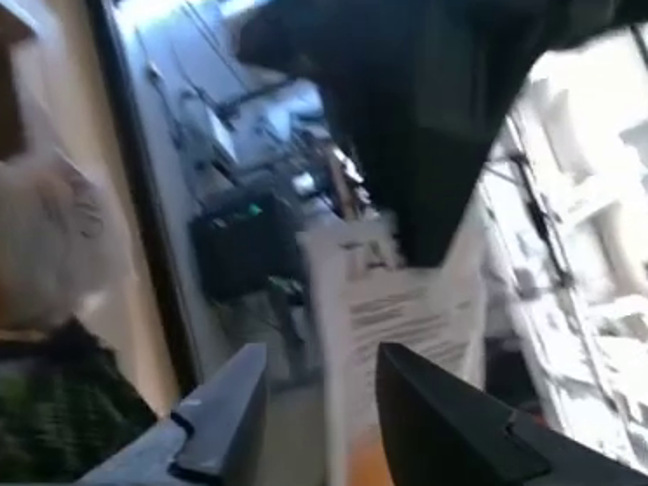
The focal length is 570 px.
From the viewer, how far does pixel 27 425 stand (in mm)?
198

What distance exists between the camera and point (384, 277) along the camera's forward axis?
147 millimetres

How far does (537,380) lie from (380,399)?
13.828 feet

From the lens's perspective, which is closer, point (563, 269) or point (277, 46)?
point (277, 46)

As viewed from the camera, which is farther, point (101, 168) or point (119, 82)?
point (119, 82)

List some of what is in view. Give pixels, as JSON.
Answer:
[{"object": "held packet", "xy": [387, 330]}]

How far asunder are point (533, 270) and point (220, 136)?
236.5cm

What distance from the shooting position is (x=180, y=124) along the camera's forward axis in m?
3.428

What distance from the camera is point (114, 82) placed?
1.642 ft

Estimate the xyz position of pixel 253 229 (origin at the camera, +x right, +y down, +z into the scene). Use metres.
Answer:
(-0.388, -0.074, 3.039)

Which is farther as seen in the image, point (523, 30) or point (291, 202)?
point (291, 202)

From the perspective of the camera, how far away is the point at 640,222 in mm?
3921

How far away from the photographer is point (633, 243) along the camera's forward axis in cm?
393.1

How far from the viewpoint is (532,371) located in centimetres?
394.5

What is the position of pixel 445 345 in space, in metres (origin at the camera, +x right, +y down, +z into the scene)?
(0.034, 0.029, 0.161)

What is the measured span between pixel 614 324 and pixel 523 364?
0.666 meters

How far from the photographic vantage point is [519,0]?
0.141 meters

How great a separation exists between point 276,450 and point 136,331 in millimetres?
3086
